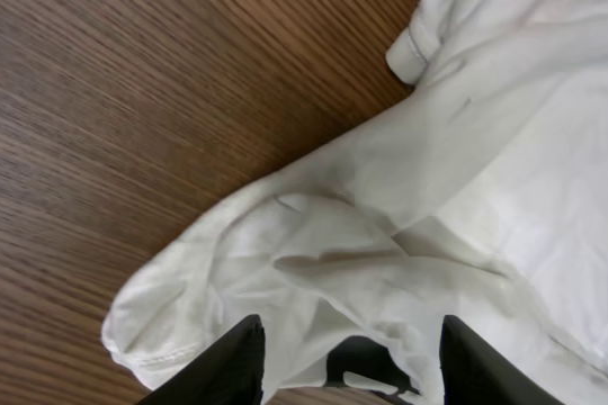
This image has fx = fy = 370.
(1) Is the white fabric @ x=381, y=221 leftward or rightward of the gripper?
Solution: Right.
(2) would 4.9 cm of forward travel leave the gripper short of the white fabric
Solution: Yes.
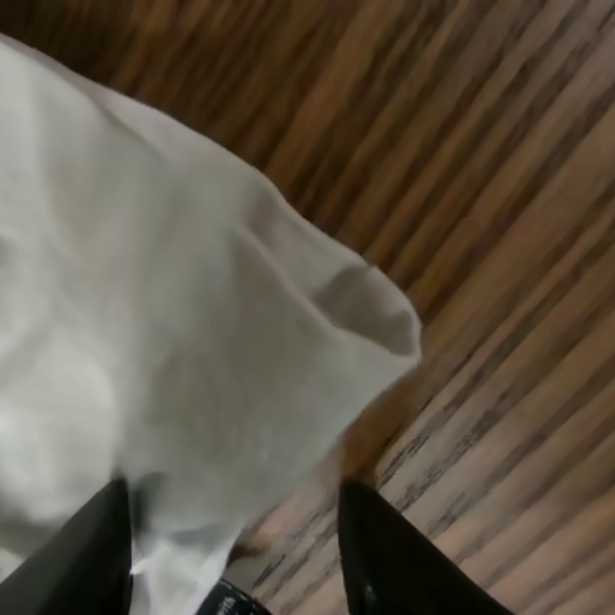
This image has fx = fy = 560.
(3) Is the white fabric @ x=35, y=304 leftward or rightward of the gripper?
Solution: Left.
